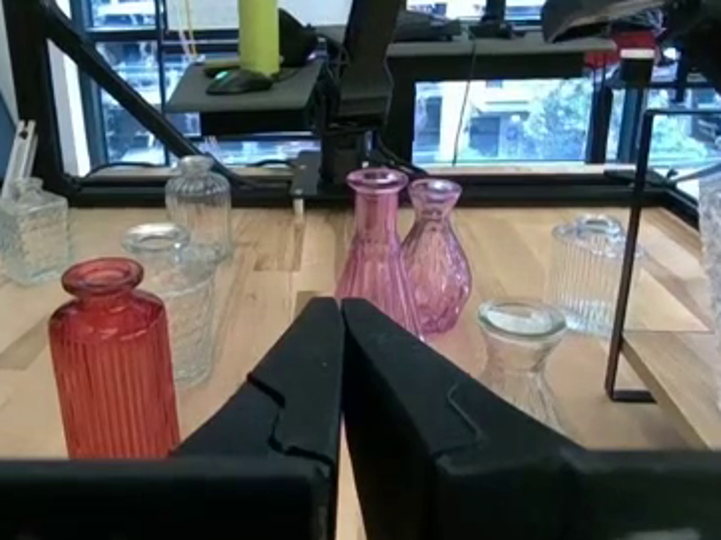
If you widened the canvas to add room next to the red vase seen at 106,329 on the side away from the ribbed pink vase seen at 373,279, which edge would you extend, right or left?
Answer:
left
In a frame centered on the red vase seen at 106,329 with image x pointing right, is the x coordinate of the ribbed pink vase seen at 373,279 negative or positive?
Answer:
positive
